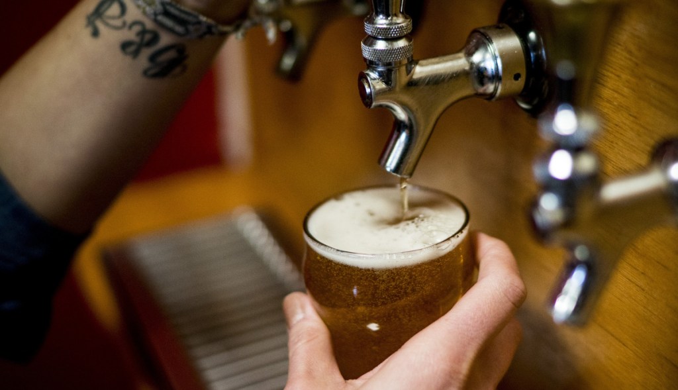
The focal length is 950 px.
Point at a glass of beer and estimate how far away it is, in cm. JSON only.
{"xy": [385, 267], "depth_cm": 45.3}
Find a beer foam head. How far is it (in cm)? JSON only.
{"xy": [387, 226], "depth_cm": 49.3}
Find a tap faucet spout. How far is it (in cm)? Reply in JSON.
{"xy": [434, 85], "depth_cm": 44.1}
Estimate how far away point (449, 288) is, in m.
0.468
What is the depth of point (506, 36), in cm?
44.9
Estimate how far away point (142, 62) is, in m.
0.553
